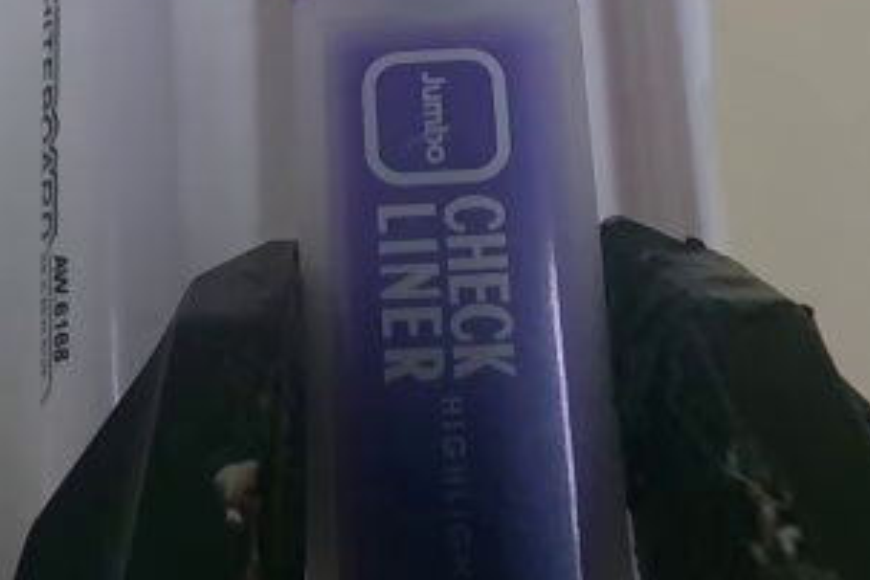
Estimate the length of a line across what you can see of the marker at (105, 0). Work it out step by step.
Actual span ≈ 1.4 cm
Opposite edges: (44, 0), (167, 0)
Span in the image = 167 - 44 = 123 px
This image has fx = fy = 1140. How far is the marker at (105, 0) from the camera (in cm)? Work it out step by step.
Distance = focal length · actual span / span in the image = 1140 · 1.4 / 123 = 13.0 cm
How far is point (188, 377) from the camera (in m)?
0.073
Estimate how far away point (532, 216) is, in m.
0.085
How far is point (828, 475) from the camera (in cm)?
6.3
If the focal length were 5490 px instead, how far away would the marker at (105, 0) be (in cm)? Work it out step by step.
Distance = focal length · actual span / span in the image = 5490 · 1.4 / 123 = 62.5 cm
